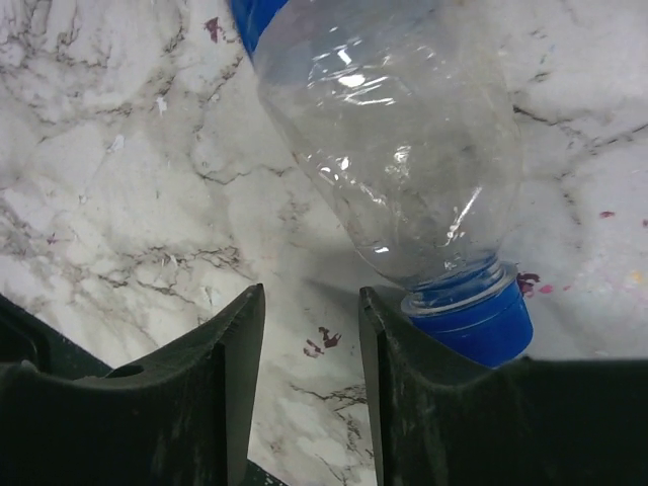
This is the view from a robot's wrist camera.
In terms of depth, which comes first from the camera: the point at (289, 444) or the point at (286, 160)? That's the point at (286, 160).
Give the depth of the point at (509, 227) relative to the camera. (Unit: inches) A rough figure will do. About 5 in.
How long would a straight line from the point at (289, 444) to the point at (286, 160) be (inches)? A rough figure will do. ~5 in
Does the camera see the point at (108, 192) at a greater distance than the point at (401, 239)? Yes
